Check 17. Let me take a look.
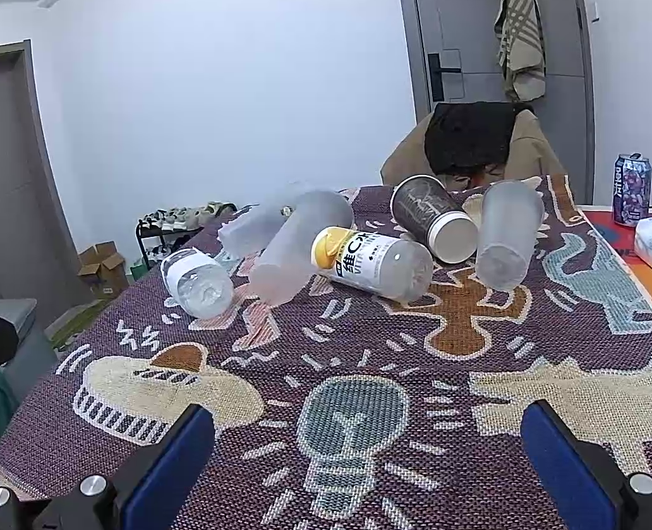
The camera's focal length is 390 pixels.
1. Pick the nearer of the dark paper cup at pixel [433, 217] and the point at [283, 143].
The dark paper cup at pixel [433, 217] is closer to the camera.
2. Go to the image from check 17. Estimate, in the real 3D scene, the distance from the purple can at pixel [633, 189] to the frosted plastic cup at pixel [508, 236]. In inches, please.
11.8 in
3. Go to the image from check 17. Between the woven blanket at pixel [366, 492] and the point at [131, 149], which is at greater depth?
The point at [131, 149], by depth.
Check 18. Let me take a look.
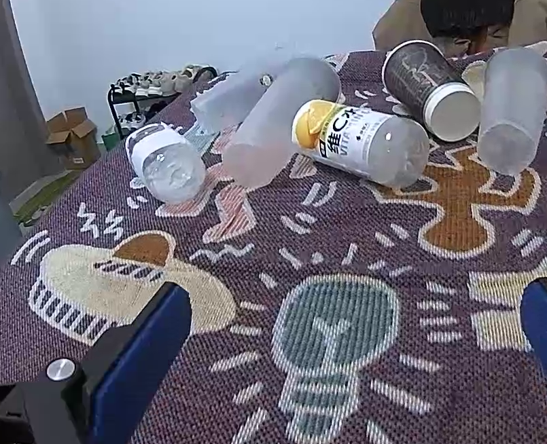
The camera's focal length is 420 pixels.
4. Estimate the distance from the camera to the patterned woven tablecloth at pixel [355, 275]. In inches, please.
Close to 11.4 in.
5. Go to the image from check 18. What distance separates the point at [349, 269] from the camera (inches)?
It's 11.6 in away.
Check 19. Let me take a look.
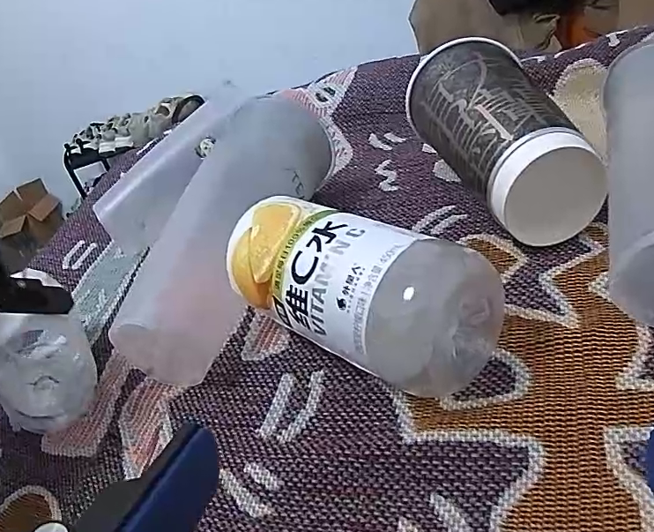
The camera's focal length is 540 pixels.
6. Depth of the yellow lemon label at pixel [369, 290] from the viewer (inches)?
Maybe 7.9 in.
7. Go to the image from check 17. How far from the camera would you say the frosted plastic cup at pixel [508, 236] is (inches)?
Close to 14.6 in.
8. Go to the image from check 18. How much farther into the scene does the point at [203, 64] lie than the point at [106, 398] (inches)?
78.4 in.
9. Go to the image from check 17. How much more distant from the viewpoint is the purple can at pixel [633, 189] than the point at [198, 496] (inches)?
9.1 in farther.
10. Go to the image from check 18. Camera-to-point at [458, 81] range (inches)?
Somewhere near 15.2 in.
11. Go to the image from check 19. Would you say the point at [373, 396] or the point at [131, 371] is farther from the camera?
The point at [131, 371] is further away.
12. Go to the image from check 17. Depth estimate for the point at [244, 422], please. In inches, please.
I'd say 10.9 in.
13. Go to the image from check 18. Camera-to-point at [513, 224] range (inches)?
Approximately 11.2 in.
